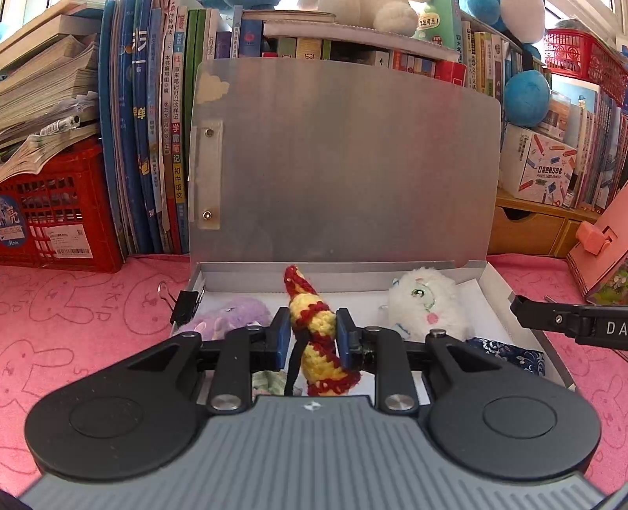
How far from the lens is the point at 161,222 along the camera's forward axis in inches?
10.91

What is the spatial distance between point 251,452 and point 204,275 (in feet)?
0.728

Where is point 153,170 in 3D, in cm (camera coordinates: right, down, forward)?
(-15.4, -7.3, 24.6)

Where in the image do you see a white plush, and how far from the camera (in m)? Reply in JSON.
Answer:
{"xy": [426, 302], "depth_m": 0.215}

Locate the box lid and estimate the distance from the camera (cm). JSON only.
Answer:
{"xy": [342, 165], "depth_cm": 26.1}

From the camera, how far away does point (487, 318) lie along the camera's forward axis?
251 mm

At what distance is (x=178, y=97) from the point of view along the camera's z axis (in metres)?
0.225

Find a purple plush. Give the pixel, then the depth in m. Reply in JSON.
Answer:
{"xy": [232, 316], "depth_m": 0.159}

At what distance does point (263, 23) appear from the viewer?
0.695 ft

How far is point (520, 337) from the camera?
218mm

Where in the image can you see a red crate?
[55, 208]

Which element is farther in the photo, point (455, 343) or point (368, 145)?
point (368, 145)

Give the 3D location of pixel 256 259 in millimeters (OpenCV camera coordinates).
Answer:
(-53, 11, 271)

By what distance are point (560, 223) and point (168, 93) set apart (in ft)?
1.781

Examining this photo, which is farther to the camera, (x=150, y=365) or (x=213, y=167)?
(x=213, y=167)

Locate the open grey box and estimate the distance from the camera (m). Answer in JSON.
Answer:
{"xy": [506, 290], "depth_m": 0.248}

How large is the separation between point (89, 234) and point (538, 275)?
571 millimetres

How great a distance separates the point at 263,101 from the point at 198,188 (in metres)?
0.097

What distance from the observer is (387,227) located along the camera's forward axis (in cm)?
27.9

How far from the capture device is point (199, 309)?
231 mm

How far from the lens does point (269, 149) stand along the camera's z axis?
24.9cm

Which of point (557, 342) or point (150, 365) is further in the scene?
point (557, 342)
